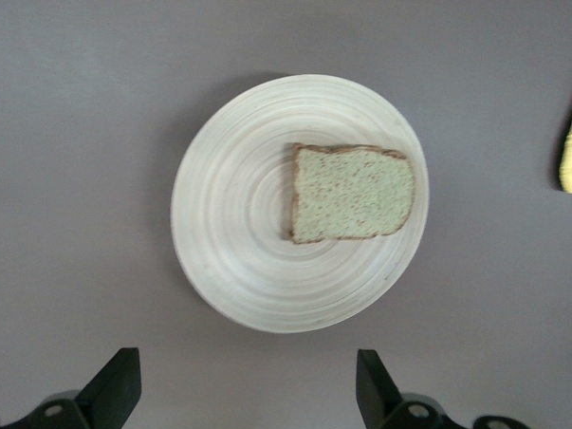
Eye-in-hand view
Your fingertips get to the bread at [354, 190] if you move the hand 10.6 cm right, 8.7 cm up and 27.1 cm forward.
The gap from the gripper tips to the plate at [273, 285] is around 30.0 cm.
